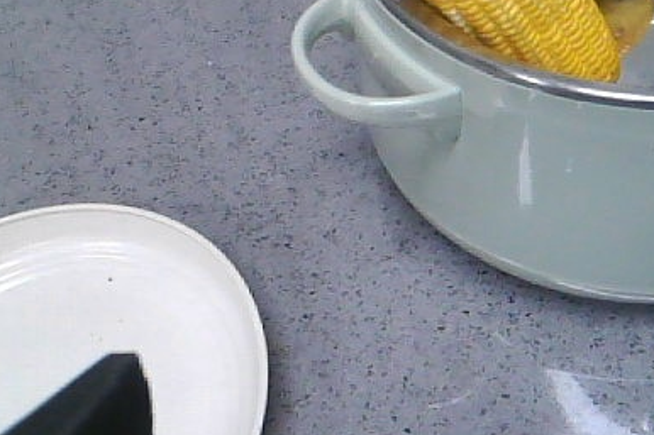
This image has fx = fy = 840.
Horizontally, the white plate at (12, 307) is offset from the gripper to the left.
The forward offset of the white plate at (12, 307) from the gripper's fingertips along the tool axis is 0.233 m.
